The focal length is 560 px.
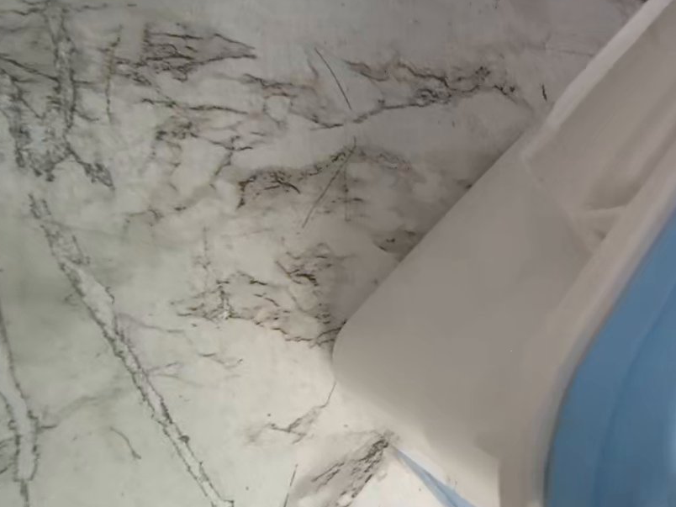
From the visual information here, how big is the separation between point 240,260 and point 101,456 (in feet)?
0.264

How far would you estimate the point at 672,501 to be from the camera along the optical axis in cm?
8.4

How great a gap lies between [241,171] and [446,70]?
114 mm

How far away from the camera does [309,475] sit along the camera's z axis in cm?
25.9

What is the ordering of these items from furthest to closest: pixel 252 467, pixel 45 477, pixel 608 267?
pixel 252 467, pixel 45 477, pixel 608 267

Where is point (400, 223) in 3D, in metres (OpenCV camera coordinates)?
(0.032, -0.013, 0.276)

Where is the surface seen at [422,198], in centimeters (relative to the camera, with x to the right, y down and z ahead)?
(4.4, -2.5, 28.1)

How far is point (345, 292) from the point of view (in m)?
0.266

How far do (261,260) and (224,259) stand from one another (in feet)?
0.047

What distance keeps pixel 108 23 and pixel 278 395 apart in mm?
145

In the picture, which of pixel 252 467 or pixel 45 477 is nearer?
pixel 45 477

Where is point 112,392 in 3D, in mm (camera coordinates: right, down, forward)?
(-76, 47, 233)

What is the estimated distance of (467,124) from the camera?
0.290 meters

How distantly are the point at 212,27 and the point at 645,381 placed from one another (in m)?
0.213

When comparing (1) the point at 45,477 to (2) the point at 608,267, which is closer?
(2) the point at 608,267

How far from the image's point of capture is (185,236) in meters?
0.243

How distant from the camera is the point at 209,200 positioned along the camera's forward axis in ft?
0.807

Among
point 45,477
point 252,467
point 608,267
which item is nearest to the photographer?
point 608,267

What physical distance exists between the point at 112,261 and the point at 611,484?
19.4 centimetres

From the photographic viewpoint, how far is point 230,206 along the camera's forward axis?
0.249 m

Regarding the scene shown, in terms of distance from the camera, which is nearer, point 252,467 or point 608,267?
point 608,267

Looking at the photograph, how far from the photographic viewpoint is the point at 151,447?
0.237m

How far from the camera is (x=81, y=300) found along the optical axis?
0.757 ft
